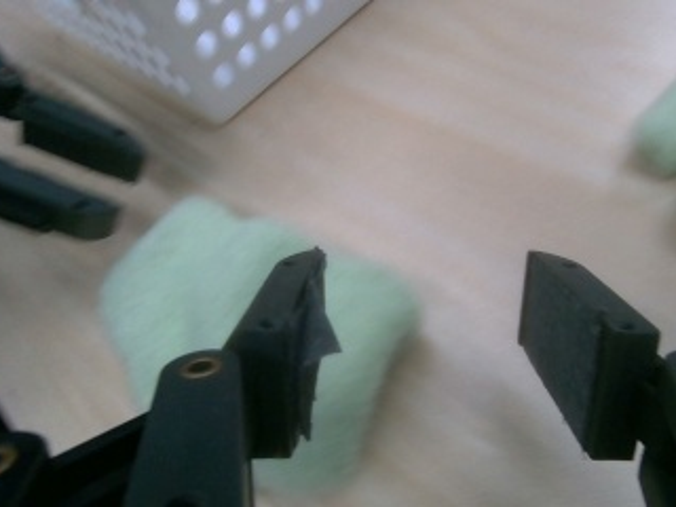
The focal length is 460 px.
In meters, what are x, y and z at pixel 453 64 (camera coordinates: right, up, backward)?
(0.053, 0.087, -0.208)

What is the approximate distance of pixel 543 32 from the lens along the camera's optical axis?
203 millimetres

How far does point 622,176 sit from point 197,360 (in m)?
0.153

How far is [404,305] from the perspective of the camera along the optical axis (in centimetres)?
13.9

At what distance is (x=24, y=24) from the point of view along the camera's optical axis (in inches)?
13.75

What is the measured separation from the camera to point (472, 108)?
19.0cm

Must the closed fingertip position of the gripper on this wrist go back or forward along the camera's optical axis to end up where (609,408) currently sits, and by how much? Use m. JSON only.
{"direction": "back", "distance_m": 0.043}

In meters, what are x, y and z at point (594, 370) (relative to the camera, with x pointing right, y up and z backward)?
(0.041, -0.019, -0.069)

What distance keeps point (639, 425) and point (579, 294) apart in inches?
0.88

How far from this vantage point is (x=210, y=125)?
9.08 inches

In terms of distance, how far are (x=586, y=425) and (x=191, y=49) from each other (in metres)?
0.193

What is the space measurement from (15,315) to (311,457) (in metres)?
0.158

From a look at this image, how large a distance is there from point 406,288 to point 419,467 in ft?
0.179

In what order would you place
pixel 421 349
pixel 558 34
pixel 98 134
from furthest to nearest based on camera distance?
pixel 558 34, pixel 98 134, pixel 421 349

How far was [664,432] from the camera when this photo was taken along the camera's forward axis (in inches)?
2.39

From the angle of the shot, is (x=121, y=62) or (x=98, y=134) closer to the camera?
(x=98, y=134)

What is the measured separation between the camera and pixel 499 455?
119mm

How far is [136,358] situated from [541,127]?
0.555 feet

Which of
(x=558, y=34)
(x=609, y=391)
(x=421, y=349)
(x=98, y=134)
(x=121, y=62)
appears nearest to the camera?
(x=609, y=391)

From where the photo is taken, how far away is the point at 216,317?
129 mm

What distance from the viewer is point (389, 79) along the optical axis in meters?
0.214

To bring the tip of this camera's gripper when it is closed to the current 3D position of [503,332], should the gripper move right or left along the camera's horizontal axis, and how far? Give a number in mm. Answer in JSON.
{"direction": "right", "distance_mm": 31}

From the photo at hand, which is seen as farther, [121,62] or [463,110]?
[121,62]

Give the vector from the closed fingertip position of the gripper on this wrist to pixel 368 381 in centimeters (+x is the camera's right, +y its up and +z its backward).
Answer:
(-1.2, -2.5, -0.2)

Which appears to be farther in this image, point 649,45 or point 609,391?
point 649,45

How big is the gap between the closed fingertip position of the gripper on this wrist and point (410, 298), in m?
0.036

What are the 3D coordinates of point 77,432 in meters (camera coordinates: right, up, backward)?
(-0.085, -0.059, -0.159)
